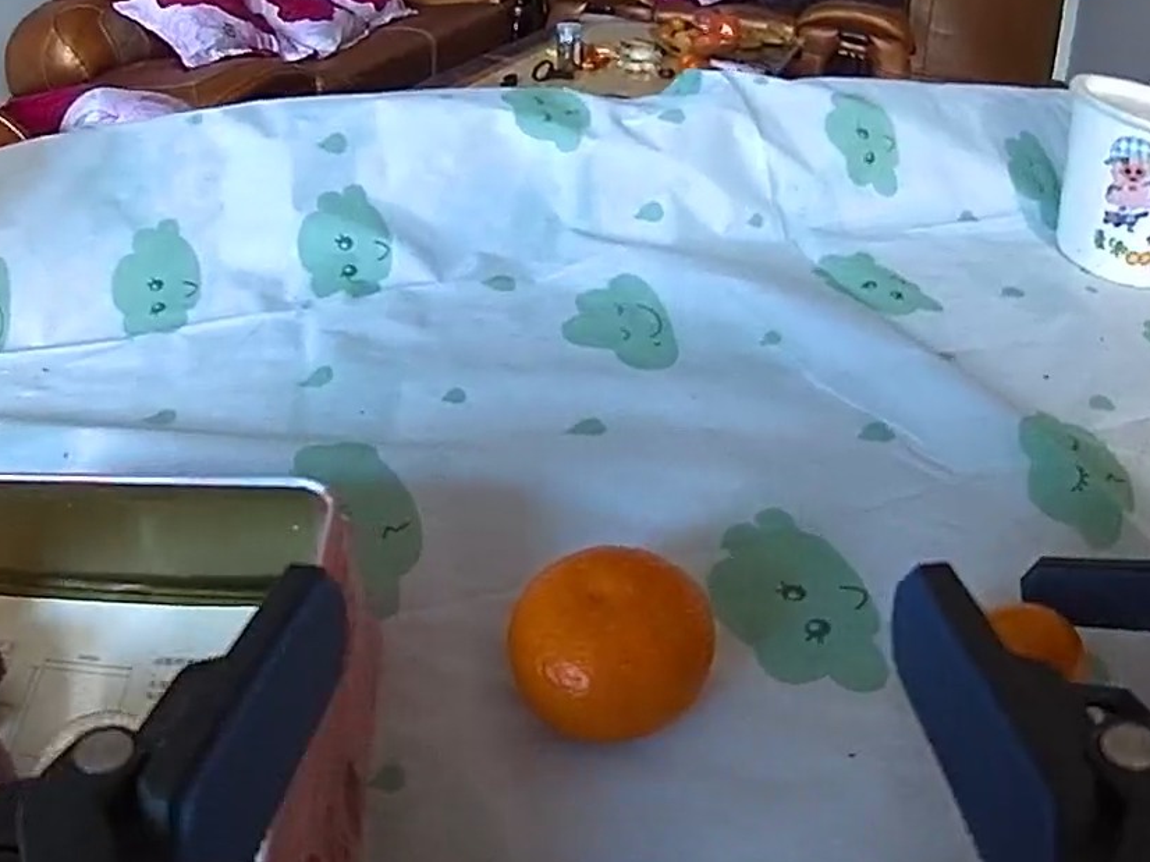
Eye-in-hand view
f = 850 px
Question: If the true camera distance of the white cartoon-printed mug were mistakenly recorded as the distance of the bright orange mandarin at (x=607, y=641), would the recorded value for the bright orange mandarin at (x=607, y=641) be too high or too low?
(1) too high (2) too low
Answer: (1) too high

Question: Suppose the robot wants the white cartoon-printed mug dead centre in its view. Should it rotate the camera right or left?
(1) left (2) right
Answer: (2) right

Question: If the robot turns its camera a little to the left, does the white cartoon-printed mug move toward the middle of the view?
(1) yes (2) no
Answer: (2) no

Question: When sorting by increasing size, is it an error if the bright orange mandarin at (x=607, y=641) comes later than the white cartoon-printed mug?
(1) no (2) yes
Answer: (2) yes

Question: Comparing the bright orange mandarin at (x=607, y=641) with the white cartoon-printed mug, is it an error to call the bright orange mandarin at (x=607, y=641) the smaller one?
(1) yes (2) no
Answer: (2) no

